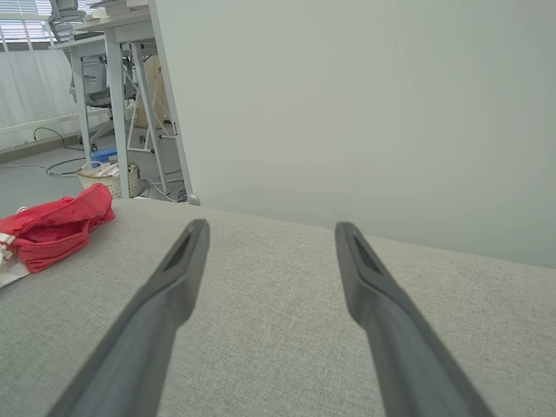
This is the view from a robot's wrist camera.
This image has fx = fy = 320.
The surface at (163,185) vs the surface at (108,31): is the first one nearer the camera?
No
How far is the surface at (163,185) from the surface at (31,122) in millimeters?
2135 millimeters
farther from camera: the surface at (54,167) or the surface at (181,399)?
The surface at (54,167)
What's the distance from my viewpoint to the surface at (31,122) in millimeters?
2735 millimeters
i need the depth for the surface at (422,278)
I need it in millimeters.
354 millimeters
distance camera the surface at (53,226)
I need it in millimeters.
394 millimeters
